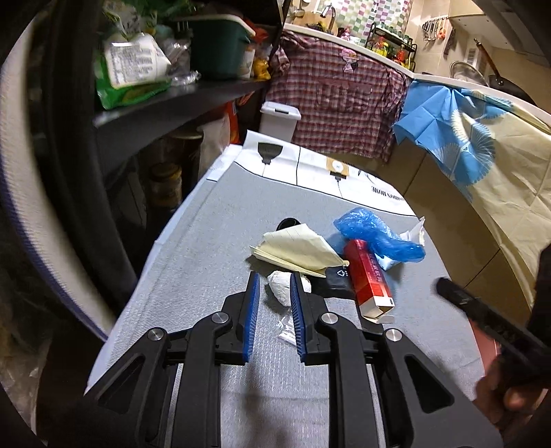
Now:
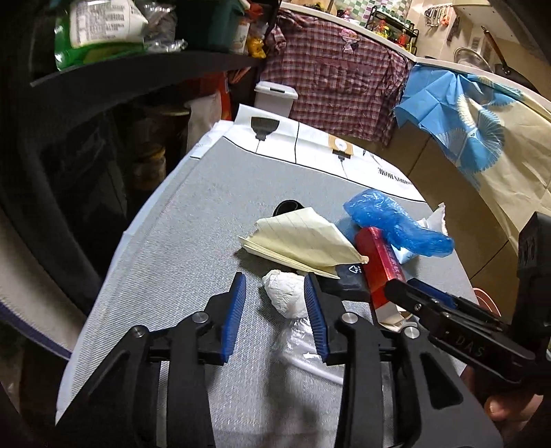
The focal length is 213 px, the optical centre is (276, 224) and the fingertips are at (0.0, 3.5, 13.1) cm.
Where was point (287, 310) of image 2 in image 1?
[285, 300]
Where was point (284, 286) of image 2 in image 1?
[284, 281]
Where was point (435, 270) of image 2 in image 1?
[418, 274]
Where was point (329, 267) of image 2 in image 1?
[319, 269]
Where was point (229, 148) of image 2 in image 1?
[239, 172]
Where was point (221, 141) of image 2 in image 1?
[232, 165]
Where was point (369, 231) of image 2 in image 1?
[355, 243]
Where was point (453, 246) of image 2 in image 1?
[424, 252]
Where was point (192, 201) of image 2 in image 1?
[212, 218]
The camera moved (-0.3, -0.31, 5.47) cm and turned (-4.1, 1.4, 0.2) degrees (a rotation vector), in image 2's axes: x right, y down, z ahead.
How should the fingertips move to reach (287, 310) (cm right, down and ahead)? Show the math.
Same point in image 1: (285, 300)
Lens distortion: small
With the camera's turn undone = (285, 300) rotated by (4.1, -1.4, -0.2) degrees = (280, 283)
Parallax in y = 283 − 310 = -27 px
Pixels from centre = 283 − 224 = 59 px
Depth = (focal length × move down − pixels from centre × move ahead) / parallax = (213 × (-0.31) − 59 × 5.47) / (-27) = (-66.03 − 322.73) / (-27) = -388.76 / (-27) = 14.4 cm
Right of the camera ≈ 0.8 cm
Down from the camera ≈ 6.2 cm
Offset = (right, down, depth) − fingertips = (0.8, 6.2, 14.4) − (0.0, 3.5, 13.1) = (0.8, 2.7, 1.3) cm
Is that point where the fingertips would close? no
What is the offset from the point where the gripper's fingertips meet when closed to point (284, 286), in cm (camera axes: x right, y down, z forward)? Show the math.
Same point in image 1: (284, 281)
Lens distortion: small
With the camera's turn undone = (284, 281) rotated by (4.1, -1.4, -0.2) degrees = (279, 265)
Parallax in y = 265 − 286 = -21 px
Pixels from centre = 265 − 224 = 41 px
Depth = (focal length × move down − pixels from centre × move ahead) / parallax = (213 × (-0.31) − 41 × 5.47) / (-21) = (-66.03 − 224.27) / (-21) = -290.3 / (-21) = 13.8 cm
Right of the camera = (x − centre x) × depth / focal length = (284 − 276) × 13.8 / 213 = 0.5 cm
Down from the camera = (y − centre y) × depth / focal length = (286 − 224) × 13.8 / 213 = 4.0 cm
Offset = (right, down, depth) − fingertips = (0.5, 4.0, 13.8) − (0.0, 3.5, 13.1) = (0.5, 0.5, 0.7) cm
Is that point where the fingertips would close? maybe
